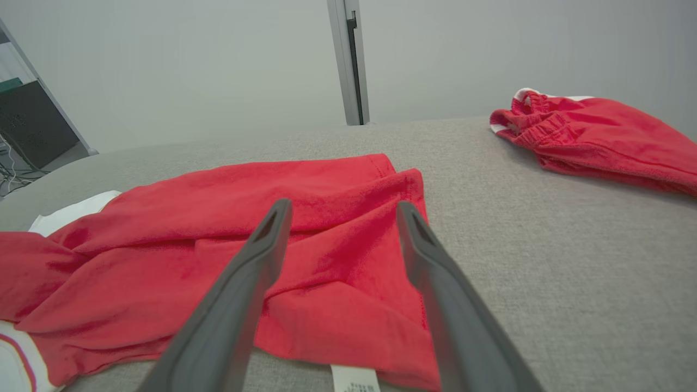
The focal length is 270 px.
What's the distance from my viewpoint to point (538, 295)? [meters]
0.156 meters
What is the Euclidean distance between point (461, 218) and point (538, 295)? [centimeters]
7.4 centimeters
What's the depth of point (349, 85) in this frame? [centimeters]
65.7 centimeters
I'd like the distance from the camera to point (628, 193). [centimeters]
20.8 centimeters
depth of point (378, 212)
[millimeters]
201 millimeters
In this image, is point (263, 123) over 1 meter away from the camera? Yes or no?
No
